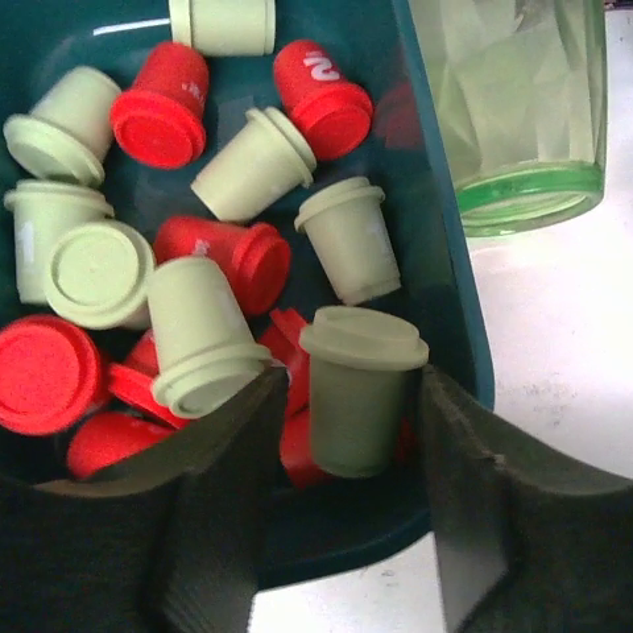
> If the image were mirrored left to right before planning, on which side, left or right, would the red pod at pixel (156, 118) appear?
Right
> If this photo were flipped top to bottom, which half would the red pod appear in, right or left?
Left
